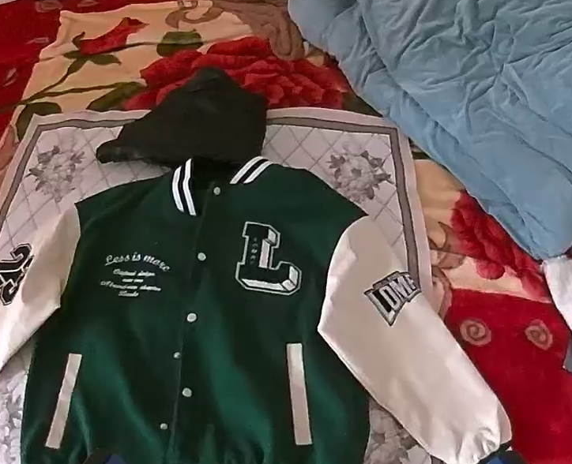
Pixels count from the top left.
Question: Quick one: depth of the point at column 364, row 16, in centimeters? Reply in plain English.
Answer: The point at column 364, row 16 has a depth from the camera of 112.1 cm.

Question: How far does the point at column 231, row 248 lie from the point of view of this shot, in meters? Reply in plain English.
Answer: Seen from the camera, the point at column 231, row 248 lies at a depth of 0.887 m.

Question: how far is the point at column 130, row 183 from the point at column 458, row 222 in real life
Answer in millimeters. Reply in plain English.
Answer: Measured point to point, the point at column 458, row 222 and the point at column 130, row 183 are 686 mm apart.

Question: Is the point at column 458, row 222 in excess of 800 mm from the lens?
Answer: yes

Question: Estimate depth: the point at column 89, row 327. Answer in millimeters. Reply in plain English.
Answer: The distance from the camera to the point at column 89, row 327 is 784 mm.

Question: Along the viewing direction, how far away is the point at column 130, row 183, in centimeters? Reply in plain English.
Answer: In camera coordinates, the point at column 130, row 183 has a depth of 96.5 cm.

